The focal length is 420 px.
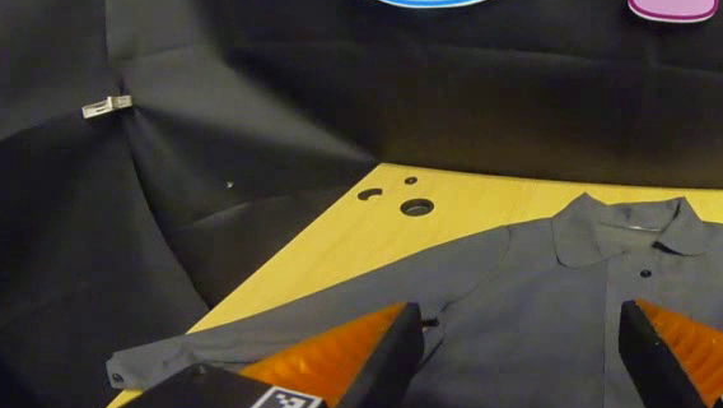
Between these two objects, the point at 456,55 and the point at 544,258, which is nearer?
the point at 544,258

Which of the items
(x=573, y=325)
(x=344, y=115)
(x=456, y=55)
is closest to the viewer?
(x=573, y=325)

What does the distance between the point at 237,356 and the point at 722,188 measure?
29.46 inches

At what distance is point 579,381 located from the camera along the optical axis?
0.984ft

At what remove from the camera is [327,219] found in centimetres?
66.3

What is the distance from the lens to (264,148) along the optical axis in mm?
806

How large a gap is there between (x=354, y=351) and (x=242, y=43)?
731mm

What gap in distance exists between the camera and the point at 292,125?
0.790 metres

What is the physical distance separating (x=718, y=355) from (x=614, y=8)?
0.484 meters

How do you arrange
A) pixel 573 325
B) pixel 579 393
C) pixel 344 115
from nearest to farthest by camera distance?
pixel 579 393 → pixel 573 325 → pixel 344 115

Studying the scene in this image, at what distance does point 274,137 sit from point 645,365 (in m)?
0.771

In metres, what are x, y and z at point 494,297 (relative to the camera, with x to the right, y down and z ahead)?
(0.139, 0.122, 0.431)

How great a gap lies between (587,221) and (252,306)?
0.465 metres

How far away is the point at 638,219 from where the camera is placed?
0.470m

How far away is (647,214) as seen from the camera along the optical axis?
0.474 metres

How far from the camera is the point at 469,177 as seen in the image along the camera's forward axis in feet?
2.274

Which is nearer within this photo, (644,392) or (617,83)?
(644,392)

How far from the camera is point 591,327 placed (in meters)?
0.350

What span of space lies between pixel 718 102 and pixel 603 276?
328 mm

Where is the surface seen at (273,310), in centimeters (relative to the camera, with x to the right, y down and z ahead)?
(-11.5, 14.5, 47.6)

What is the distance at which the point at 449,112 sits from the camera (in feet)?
2.058

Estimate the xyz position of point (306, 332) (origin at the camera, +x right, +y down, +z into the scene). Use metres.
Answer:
(-0.072, 0.160, 0.437)

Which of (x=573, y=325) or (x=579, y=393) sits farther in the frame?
(x=573, y=325)
